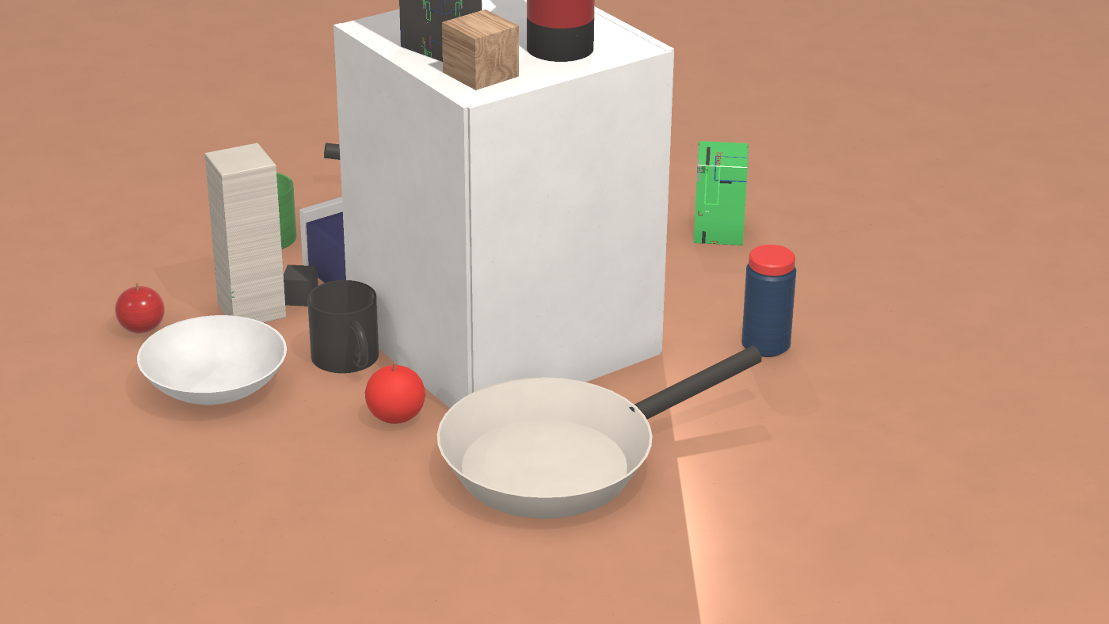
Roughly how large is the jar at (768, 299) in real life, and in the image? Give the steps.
True size ~ 13.9 cm
Opposite edges: (765, 356), (772, 244)
Size in pixels = sqrt((772 - 765)**2 + (356 - 244)**2) = 112 px
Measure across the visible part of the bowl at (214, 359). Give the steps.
True size ~ 17.1 cm
Opposite edges: (137, 359), (283, 359)
Size in pixels = 283 - 137 = 146 px
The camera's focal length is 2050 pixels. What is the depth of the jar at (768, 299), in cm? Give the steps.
Depth = focal length * true size / size in pixels = 2050 * 13.9 / 112 = 254.4 cm
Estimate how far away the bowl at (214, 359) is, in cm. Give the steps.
Depth = focal length * true size / size in pixels = 2050 * 17.1 / 146 = 240.1 cm
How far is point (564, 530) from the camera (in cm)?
220.9
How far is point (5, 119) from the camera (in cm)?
308.9
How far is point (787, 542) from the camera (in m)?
2.193
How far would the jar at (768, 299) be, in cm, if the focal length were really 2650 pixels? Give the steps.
Depth = focal length * true size / size in pixels = 2650 * 13.9 / 112 = 328.9 cm
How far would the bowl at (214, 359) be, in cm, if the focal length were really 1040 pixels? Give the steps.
Depth = focal length * true size / size in pixels = 1040 * 17.1 / 146 = 121.8 cm
